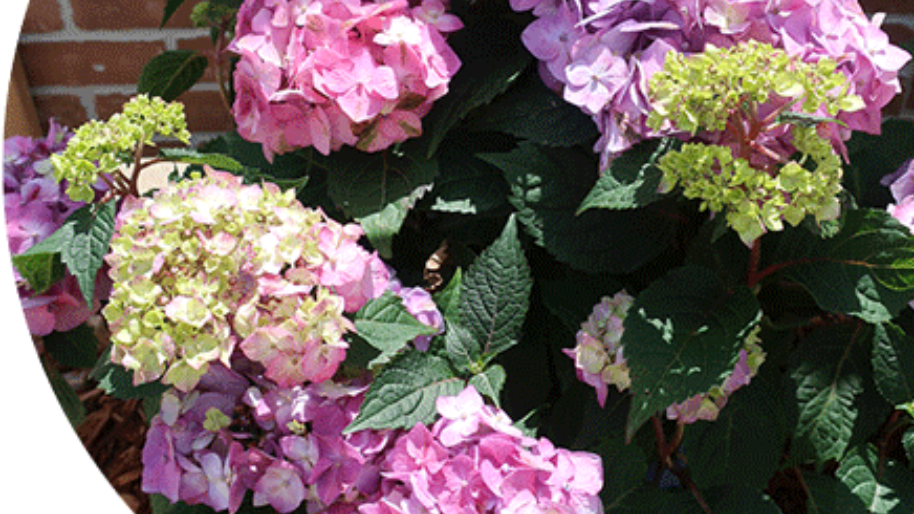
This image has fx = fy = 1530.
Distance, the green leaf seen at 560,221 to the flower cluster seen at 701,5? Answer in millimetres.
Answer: 183 mm
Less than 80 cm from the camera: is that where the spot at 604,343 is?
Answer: no
